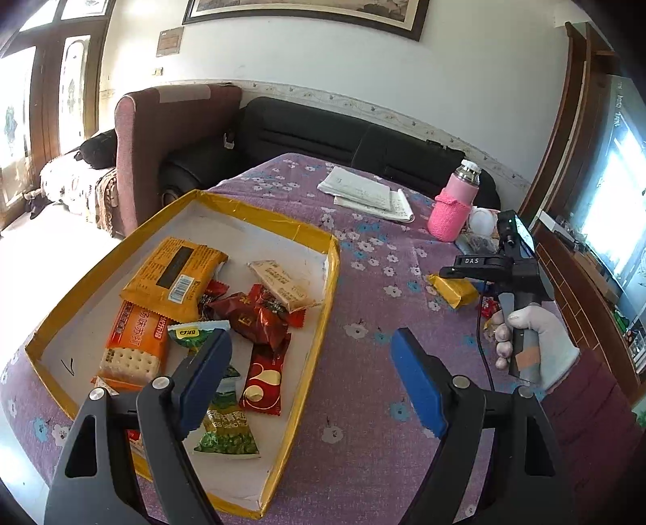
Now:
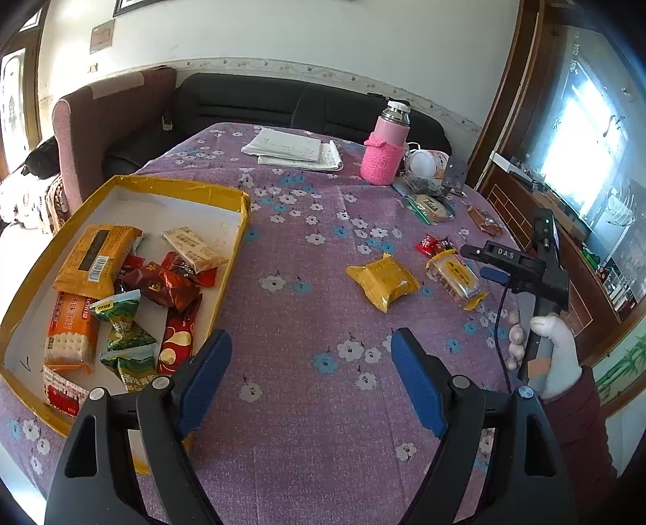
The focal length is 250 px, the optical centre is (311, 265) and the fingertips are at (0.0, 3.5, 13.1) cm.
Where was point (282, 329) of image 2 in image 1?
[364, 377]
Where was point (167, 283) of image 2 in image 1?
[262, 320]
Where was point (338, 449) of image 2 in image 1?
[402, 489]
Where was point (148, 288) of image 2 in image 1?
[237, 321]
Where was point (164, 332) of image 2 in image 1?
[249, 367]
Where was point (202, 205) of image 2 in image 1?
[286, 240]
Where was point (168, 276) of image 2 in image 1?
[263, 313]
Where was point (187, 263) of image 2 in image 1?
[277, 300]
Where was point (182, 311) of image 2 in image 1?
[274, 350]
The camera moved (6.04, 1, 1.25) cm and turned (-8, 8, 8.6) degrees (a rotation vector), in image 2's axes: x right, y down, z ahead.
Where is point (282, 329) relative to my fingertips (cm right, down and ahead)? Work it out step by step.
In image 1: (364, 377)
Lens distortion: too large to triangulate
Depth by eye: about 22.9 cm
Right of the camera: about -2.7 cm
Down from the camera: about 6.1 cm
From the fingertips = (right, down, depth) - fingertips = (-2.7, 6.1, 22.9) - (0.0, 3.5, 13.1) = (-2.7, 2.6, 9.8) cm
If I closed now, would that point be between the fingertips? no
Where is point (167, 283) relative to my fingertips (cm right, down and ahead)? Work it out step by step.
In image 1: (262, 320)
Lens distortion: too large to triangulate
Depth by eye: about 19.1 cm
Right of the camera: about -12.5 cm
Down from the camera: about 1.6 cm
From the fingertips = (right, down, depth) - fingertips = (-12.5, 1.6, 19.1) - (0.0, 3.5, 13.1) = (-12.5, -1.9, 6.0) cm
If I closed now, would that point be between the fingertips? no
